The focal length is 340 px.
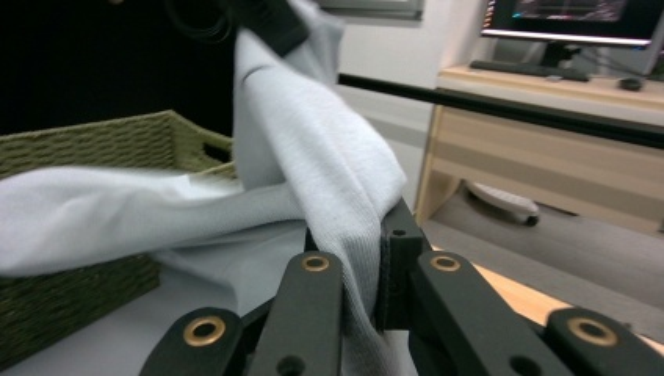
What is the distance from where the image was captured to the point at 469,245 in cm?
153.8

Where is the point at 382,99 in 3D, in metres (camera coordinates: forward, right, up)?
(1.526, 0.231, 0.395)

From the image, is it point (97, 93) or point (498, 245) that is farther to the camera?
point (498, 245)

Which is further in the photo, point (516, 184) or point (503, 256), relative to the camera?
point (503, 256)

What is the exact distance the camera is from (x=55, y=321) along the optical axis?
30.5 centimetres

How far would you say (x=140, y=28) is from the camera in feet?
4.100

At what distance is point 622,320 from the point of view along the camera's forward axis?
3.935 ft

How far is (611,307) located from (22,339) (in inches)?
64.96

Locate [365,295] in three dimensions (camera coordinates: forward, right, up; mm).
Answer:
(83, 8, -26)

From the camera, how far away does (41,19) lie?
103.2 cm

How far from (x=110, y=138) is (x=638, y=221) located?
1508 mm

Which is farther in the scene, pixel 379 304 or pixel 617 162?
pixel 617 162

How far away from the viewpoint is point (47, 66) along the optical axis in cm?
107.8

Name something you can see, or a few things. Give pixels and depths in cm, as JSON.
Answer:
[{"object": "cloth", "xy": [353, 204], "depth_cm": 8.5}, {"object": "green woven basket", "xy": [94, 148], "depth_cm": 50.7}]

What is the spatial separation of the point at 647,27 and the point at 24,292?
5.840 feet

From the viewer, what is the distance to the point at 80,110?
47.12 inches

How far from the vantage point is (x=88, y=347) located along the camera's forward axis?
12.16 inches

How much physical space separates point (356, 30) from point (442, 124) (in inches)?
21.81
